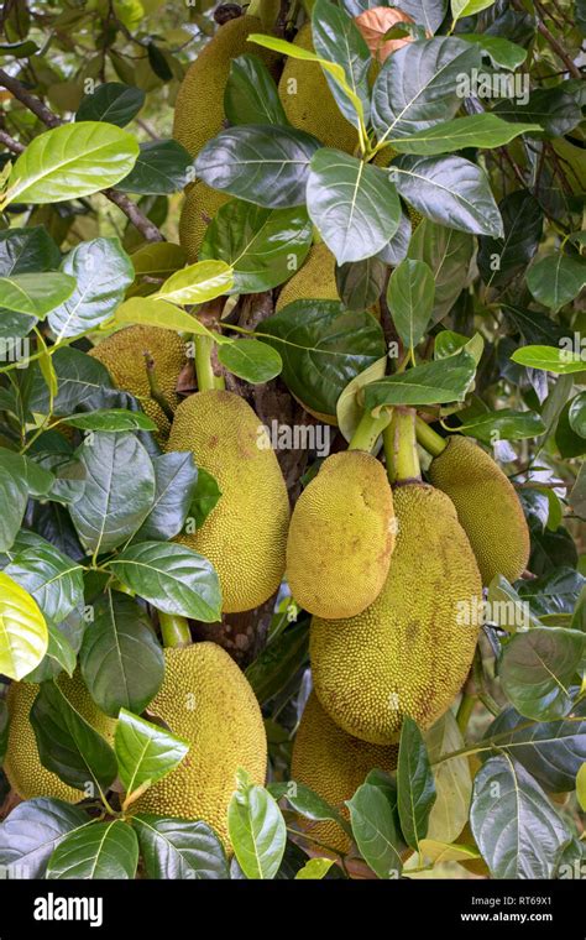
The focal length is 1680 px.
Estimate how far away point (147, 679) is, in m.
1.908
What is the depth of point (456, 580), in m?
2.058
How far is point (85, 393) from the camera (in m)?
2.009
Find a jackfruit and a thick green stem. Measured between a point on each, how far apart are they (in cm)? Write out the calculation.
Jackfruit: pixel (403, 627), depth ≈ 204.8 cm
Thick green stem: pixel (402, 448), depth ≈ 217.8 cm
Difference across the image ≈ 22.0 cm
Depth difference = 217.8 - 204.8 = 13.0 cm
Straight-line distance = √(difference across the image² + depth difference²) = √(22.0² + 13.0²) = 25.6 cm
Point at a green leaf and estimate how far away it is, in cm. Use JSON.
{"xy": [462, 135], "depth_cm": 184.2}
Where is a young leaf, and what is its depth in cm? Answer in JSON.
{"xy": [72, 162], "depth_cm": 174.2}
